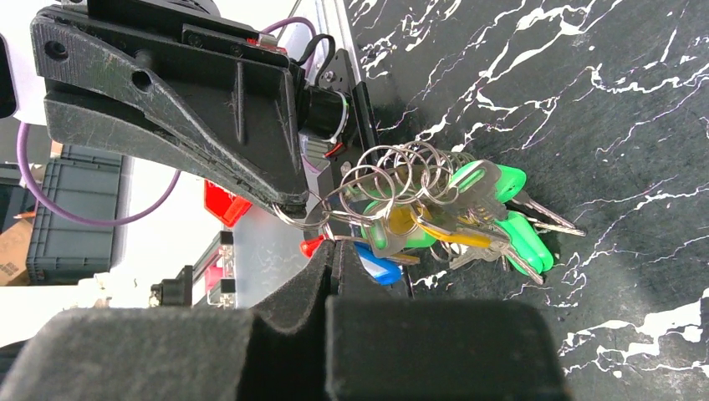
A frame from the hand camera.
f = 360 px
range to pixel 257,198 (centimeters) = 14.7
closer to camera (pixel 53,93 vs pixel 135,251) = pixel 53,93
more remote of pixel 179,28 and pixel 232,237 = pixel 232,237
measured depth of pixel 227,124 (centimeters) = 15.3
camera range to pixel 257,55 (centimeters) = 17.5
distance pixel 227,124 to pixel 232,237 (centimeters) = 69.7
